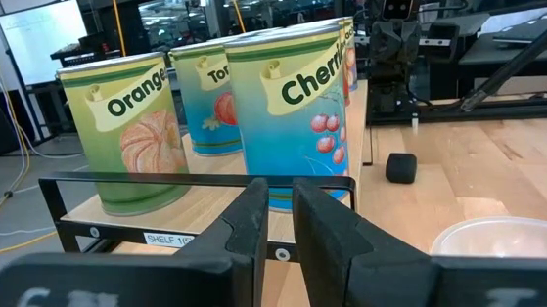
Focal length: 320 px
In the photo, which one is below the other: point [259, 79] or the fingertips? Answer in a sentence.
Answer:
In the photo, the fingertips are below point [259, 79].
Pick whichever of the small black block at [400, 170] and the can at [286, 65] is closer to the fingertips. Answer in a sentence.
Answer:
The fingertips lie closer to one of the small black block at [400, 170] and the can at [286, 65]: the can.
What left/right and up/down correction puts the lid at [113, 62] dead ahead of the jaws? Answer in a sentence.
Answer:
The end effector points straight at the lid at [113, 62] after shifting 9.1 centimeters left and 3.1 centimeters up.
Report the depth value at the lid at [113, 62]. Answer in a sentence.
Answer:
The camera is separated from the lid at [113, 62] by 18.9 centimeters.
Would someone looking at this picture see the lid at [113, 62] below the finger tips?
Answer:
No.
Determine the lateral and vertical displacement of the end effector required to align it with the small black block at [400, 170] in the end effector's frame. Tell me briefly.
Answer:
You'd move 21.6 centimeters right and 15.7 centimeters down.
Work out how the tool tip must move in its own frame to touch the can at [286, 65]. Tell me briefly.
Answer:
It's 0.8 centimeters right, 3.3 centimeters up and 6.2 centimeters forward.
